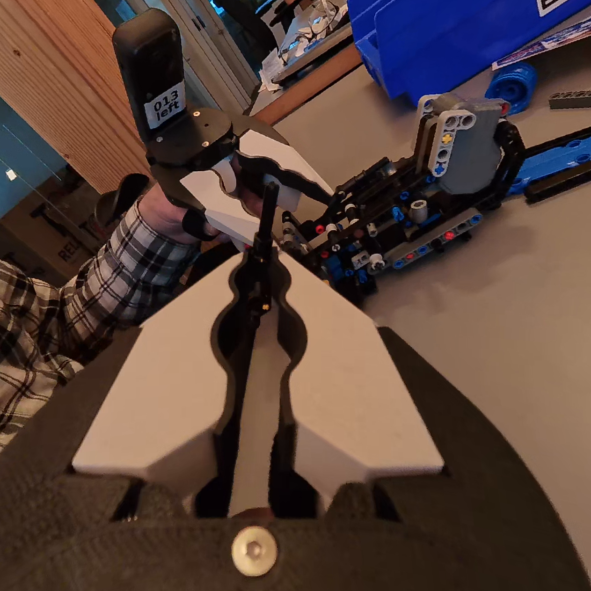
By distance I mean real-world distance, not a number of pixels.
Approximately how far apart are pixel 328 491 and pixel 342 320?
4.0 cm

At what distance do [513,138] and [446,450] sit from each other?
0.19 m

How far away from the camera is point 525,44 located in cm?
36.9

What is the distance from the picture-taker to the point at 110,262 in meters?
0.38

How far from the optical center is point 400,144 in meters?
0.38

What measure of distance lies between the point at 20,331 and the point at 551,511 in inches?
14.96

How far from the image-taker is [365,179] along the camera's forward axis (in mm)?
253

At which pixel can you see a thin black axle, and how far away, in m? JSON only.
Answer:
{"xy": [265, 220], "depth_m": 0.136}

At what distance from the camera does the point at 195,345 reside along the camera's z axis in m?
0.09

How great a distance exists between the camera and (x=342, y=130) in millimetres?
488

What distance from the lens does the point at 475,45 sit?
364mm

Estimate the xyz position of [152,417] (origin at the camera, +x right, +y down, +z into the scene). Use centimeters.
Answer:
(-2.7, 2.3, 6.9)

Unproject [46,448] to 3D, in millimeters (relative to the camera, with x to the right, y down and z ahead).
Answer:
(-44, 27, 62)

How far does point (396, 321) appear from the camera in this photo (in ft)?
0.77

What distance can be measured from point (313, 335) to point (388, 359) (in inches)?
0.71
